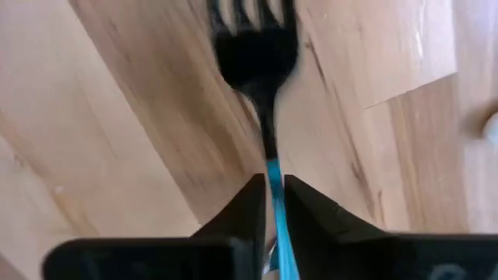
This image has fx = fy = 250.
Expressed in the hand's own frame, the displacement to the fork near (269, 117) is 0.4 centimetres to the left, 2.9 centimetres up and 0.3 centimetres forward.
